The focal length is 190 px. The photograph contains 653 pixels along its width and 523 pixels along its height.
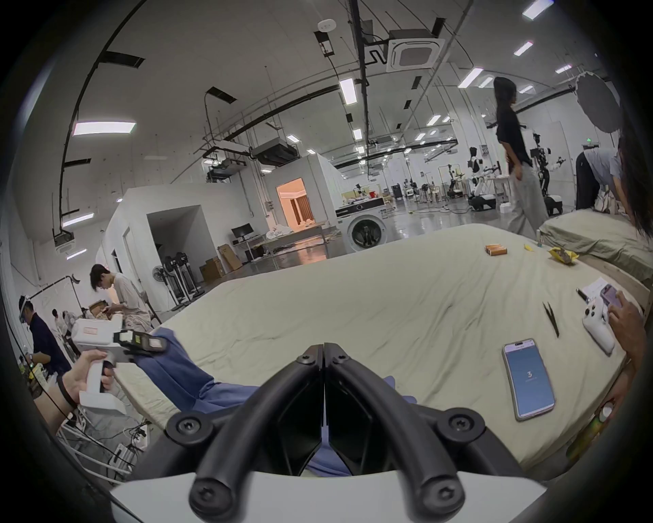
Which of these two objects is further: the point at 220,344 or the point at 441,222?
the point at 441,222

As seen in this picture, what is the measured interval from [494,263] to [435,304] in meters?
0.31

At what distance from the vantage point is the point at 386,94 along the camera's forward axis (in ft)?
19.87

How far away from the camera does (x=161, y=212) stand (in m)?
3.78

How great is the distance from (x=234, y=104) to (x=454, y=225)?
7174mm

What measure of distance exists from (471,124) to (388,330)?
8.00 metres

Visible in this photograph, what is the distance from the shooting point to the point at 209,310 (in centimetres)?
93.0

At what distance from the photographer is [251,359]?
0.46 metres

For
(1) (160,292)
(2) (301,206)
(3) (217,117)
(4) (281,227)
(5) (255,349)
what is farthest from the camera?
(2) (301,206)

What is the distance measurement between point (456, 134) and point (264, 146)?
684.6 centimetres

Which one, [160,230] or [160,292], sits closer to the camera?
[160,292]

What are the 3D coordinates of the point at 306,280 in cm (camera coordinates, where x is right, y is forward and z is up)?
(-9.6, 95.2, -9.1)

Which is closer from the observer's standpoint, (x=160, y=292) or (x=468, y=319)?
(x=468, y=319)

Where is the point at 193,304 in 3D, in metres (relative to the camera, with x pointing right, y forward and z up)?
(-0.923, 1.122, -0.298)

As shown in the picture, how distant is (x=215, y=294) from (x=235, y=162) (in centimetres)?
620.4

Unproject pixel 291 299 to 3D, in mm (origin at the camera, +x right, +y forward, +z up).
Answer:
(-142, 786, -154)

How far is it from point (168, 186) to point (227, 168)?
220.3 cm

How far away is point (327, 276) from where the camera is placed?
912 mm

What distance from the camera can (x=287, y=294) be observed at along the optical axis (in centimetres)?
85.5

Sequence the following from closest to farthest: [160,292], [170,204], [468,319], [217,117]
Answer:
[468,319]
[160,292]
[170,204]
[217,117]

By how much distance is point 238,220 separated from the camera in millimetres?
6476

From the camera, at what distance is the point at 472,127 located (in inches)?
171.95

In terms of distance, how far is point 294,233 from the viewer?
2.28 metres
